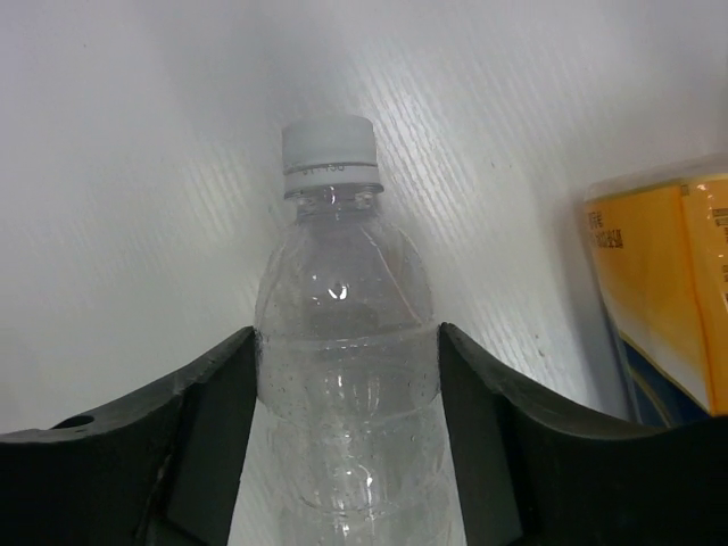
The camera's distance to pixel 579,369 comes out to eighteen centimetres.
From where the picture was taken, pixel 559,81 is about seventeen centimetres away.
Given pixel 592,106 and pixel 116,382, the farther one from the lens is pixel 116,382.
The distance between the lens and pixel 224,198 is eighteen centimetres.
The distance between the lens and pixel 250,154 is eighteen centimetres.
The distance from pixel 250,154 to pixel 559,81 is twelve centimetres.
